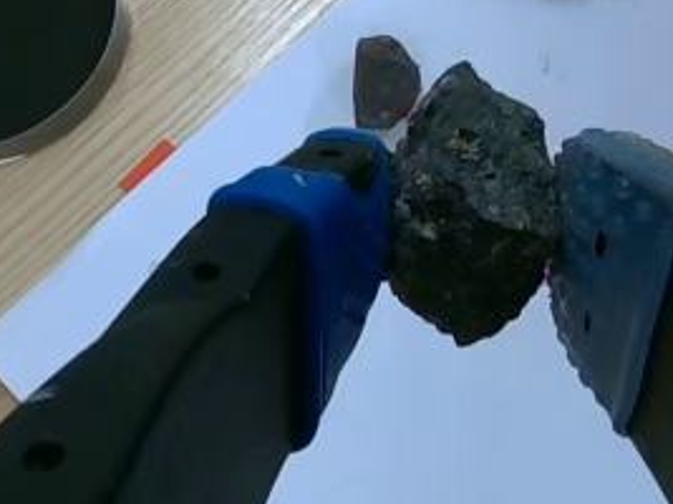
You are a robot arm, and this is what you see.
which direction does the rough black mineral at [477, 192] have to move sideways to be centered in the pic?
Answer:
Left.
To drag the dark grey mineral at [386, 86] across to the rough black mineral at [477, 192], does it go up or down in the image?
Answer:
Down.
Is the 0.9 cm opening of the gripper too small for the rough black mineral at [477, 192]? (yes/no)
Answer:
Yes.
To reach the dark grey mineral at [386, 86], which is stationary, would the rough black mineral at [477, 192] move closer to the camera or farther from the camera?
Answer:
Farther.
